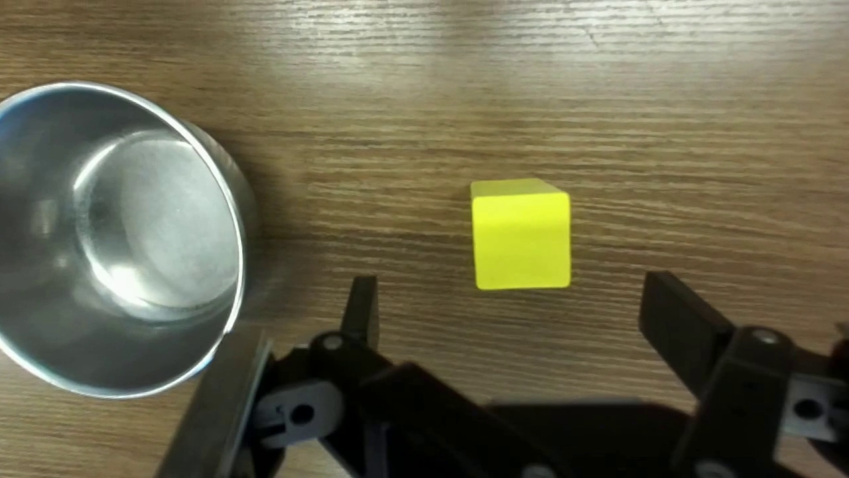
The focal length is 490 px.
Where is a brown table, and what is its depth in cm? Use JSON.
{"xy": [398, 166], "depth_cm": 21.1}
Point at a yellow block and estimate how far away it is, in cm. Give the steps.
Pixel: (522, 243)
Edge pixels: (472, 235), (570, 232)
Apparent size = √((570 - 472)² + (235 - 232)²) = 98 px
True size ≈ 3.0 cm
Distance = focal length × true size / apparent size = 490 × 3.0 / 98 = 15.0 cm
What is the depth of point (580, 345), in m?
0.219
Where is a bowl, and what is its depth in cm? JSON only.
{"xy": [127, 239], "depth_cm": 22.8}
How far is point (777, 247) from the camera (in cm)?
20.2
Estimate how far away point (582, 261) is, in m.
0.211
